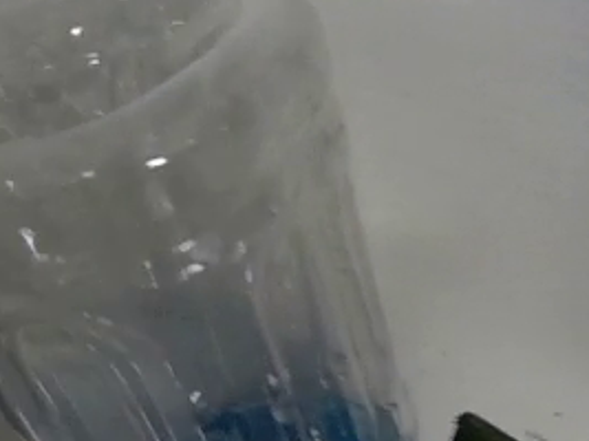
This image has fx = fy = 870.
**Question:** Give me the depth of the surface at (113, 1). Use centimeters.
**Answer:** roughly 14.4 cm

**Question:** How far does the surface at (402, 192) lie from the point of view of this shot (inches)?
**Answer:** roughly 7.1 in

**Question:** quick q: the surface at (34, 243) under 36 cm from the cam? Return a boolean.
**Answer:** true

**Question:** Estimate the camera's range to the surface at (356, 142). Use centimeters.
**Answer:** roughly 17.1 cm

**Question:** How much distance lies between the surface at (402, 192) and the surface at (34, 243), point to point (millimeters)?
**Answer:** roughly 74 mm

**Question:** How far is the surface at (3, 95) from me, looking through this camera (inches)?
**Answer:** roughly 5.7 in

